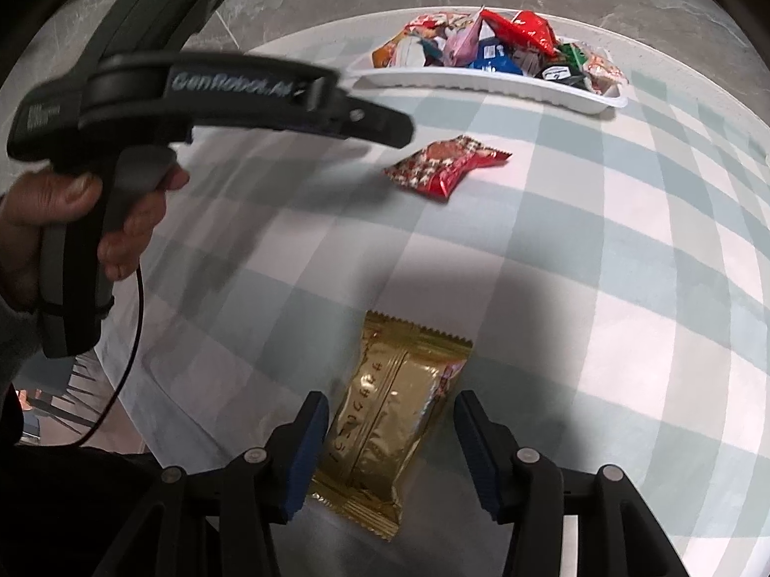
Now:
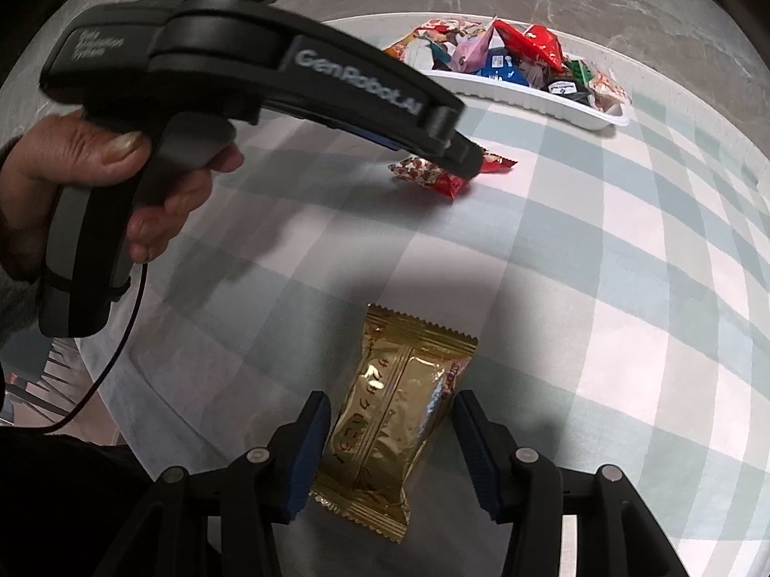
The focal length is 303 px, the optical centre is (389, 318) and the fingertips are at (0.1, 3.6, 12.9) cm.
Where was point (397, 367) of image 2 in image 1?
[390, 370]
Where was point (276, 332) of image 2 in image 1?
[282, 339]
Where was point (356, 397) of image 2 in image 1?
[351, 399]
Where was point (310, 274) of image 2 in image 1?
[311, 281]
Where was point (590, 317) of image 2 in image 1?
[592, 310]
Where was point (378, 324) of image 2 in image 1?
[375, 329]
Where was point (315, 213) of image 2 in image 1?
[316, 220]
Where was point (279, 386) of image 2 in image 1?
[286, 389]
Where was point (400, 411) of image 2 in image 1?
[392, 412]
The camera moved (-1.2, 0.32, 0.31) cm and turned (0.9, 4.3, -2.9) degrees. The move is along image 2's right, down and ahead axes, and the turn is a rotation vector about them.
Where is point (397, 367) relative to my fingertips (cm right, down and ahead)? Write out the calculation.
In image 1: (390, 370)
Lens distortion: small
Without the rotation = (390, 370) rotated by (-0.9, -4.3, 2.9) degrees = (364, 374)
Disparity in x = 364 - 397 = -33 px
Pixels from centre = 364 - 389 = -25 px
Depth = (focal length * move right - pixels from centre * move ahead) / disparity = (303 * (-1.2) - (-25) * 0.31) / (-33) = (-363.6 - (-7.75)) / (-33) = -355.85 / (-33) = 10.8 cm
Right of the camera = (x - centre x) * depth / focal length = (397 - 389) * 10.8 / 303 = 0.3 cm
Down from the camera = (y - centre y) * depth / focal length = (367 - 318) * 10.8 / 303 = 1.7 cm
Offset = (right, down, depth) - fingertips = (0.3, 1.7, 10.8) - (0.1, 3.6, 12.9) = (0.2, -1.9, -2.1) cm
If I closed now, would that point be between the fingertips? no
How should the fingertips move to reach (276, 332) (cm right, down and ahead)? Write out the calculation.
In image 1: (282, 339)
Lens distortion: small
Without the rotation = (282, 339) rotated by (-0.9, -4.3, 2.9) degrees = (254, 338)
Disparity in x = 254 - 276 = -22 px
Pixels from centre = 254 - 389 = -135 px
Depth = (focal length * move right - pixels from centre * move ahead) / disparity = (303 * (-1.2) - (-135) * 0.31) / (-22) = (-363.6 - (-41.85)) / (-22) = -321.75 / (-22) = 14.6 cm
Right of the camera: about -5.8 cm
Down from the camera: about 0.7 cm
Offset = (right, down, depth) - fingertips = (-5.8, 0.7, 14.6) - (0.1, 3.6, 12.9) = (-5.9, -2.9, 1.7) cm
If I closed now, would that point be between the fingertips? no
